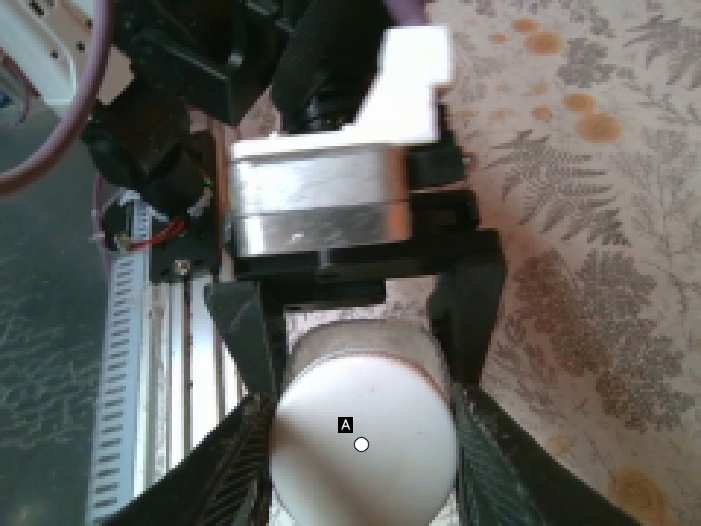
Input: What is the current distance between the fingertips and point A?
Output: That's about 0.010 metres.
